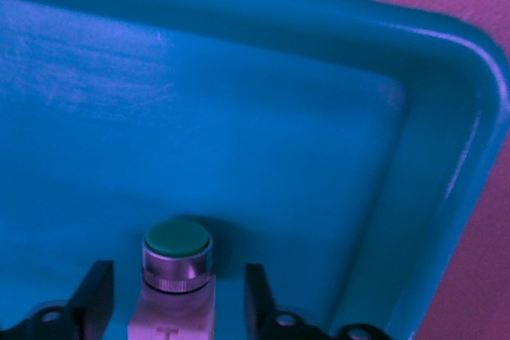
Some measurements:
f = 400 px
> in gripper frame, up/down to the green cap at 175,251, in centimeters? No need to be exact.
3 centimetres up
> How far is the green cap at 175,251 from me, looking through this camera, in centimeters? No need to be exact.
Around 14 centimetres
